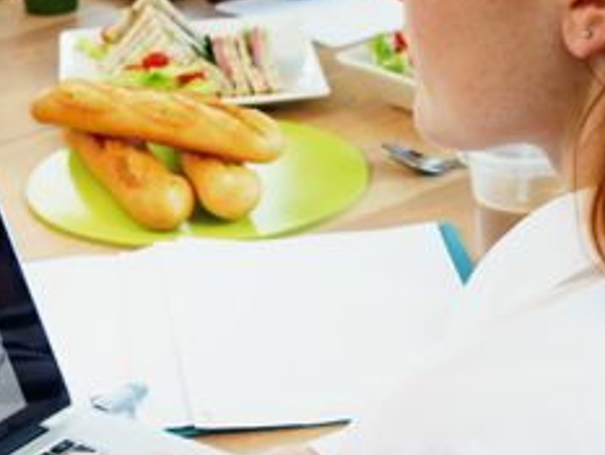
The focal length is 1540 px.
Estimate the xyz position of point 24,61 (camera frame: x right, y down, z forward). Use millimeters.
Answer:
(-308, -185, 1690)

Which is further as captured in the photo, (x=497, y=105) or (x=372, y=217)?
(x=372, y=217)

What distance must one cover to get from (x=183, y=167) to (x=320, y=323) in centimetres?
29

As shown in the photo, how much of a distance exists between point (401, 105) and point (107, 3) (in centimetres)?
48

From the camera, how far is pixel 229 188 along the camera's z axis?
52.1 inches

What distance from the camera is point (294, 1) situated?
1.86 metres

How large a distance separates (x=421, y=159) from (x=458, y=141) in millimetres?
652

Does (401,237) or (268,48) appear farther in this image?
(268,48)

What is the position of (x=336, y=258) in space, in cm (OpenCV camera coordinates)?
(3, 3, 125)

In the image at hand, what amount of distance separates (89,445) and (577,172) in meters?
0.38

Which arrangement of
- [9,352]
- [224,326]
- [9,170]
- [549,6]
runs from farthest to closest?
[9,170]
[224,326]
[9,352]
[549,6]

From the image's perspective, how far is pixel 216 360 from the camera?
110 centimetres

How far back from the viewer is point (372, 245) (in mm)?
1267

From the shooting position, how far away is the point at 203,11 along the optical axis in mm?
1826

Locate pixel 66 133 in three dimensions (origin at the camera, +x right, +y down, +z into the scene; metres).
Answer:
(-0.23, -0.09, 1.48)

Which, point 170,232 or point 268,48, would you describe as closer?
point 170,232

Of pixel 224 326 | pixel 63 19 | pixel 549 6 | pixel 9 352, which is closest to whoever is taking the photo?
pixel 549 6

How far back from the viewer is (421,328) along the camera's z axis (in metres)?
1.15

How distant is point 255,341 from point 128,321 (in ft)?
0.34

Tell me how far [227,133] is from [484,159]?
0.92ft

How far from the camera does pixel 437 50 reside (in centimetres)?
75

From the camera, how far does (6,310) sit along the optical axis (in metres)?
0.96

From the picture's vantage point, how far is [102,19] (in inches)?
71.3
